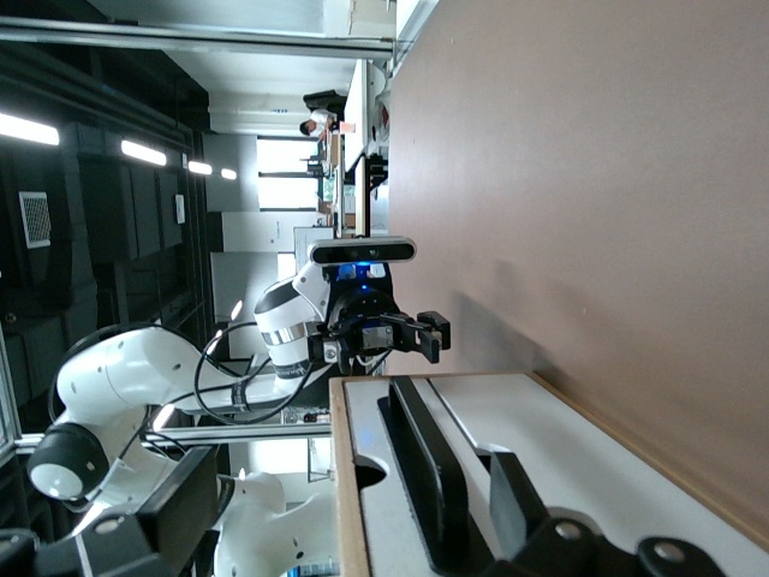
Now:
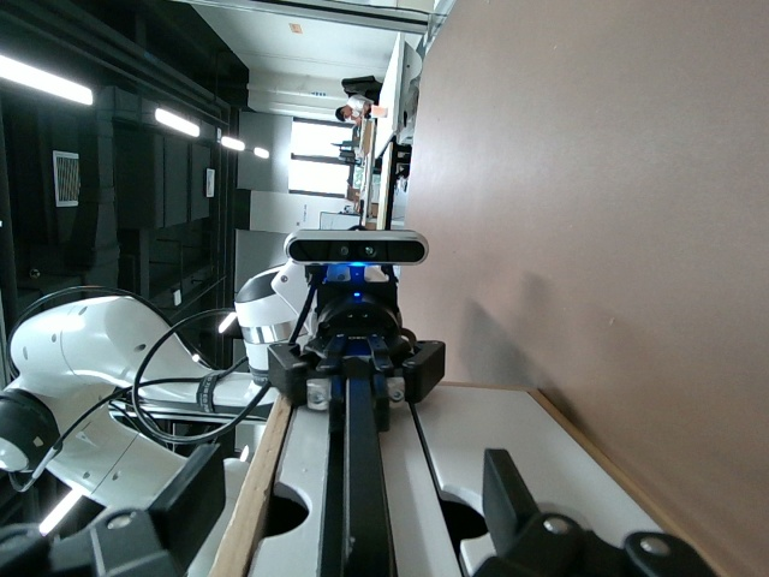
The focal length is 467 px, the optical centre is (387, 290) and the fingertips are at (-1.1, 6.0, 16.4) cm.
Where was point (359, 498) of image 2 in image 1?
[432, 446]
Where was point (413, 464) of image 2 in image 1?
[448, 430]
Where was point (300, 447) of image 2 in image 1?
[364, 428]
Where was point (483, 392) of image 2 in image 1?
[487, 377]
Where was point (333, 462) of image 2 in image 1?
[392, 433]
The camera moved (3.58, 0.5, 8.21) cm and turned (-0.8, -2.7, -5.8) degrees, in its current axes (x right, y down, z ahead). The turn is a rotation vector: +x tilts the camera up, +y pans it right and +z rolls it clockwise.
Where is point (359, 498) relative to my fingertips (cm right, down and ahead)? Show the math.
In image 1: (432, 446)
Lens distortion: small
With the camera's turn undone = (432, 446) rotated by (0.8, 2.7, 5.8) degrees = (438, 444)
Parallax in x = 438 - 359 = 79 px
Pixels from centre = 438 - 387 = 51 px
Depth = (focal length · move right - pixels from centre · move ahead) / parallax = (467 · 3.58 - 51 · 8.21) / 79 = (1671.86 - 418.71) / 79 = 1253.15 / 79 = 15.9 cm
Right of the camera = (x - centre x) · depth / focal length = (359 - 387) · 15.9 / 467 = -1.0 cm
Down from the camera = (y - centre y) · depth / focal length = (498 - 290) · 15.9 / 467 = 7.1 cm
Offset = (right, down, depth) - fingertips = (-1.0, 7.1, 15.9) - (-1.1, 6.0, 16.4) = (0.1, 1.1, -0.5) cm
Would closing now pinch that exact spot? maybe
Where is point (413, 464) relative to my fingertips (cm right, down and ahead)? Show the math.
In image 1: (448, 430)
Lens distortion: small
With the camera's turn undone = (448, 430) rotated by (0.8, 2.7, 5.8) degrees = (456, 430)
Parallax in x = 456 - 413 = 43 px
Pixels from centre = 456 - 387 = 69 px
Depth = (focal length · move right - pixels from centre · move ahead) / parallax = (467 · 3.58 - 69 · 8.21) / 43 = (1671.86 - 566.49) / 43 = 1105.37 / 43 = 25.7 cm
Right of the camera = (x - centre x) · depth / focal length = (413 - 387) · 25.7 / 467 = 1.4 cm
Down from the camera = (y - centre y) · depth / focal length = (464 - 290) · 25.7 / 467 = 9.6 cm
Offset = (right, down, depth) - fingertips = (1.4, 9.6, 25.7) - (-1.1, 6.0, 16.4) = (2.5, 3.6, 9.3) cm
Would closing now pinch that exact spot? no
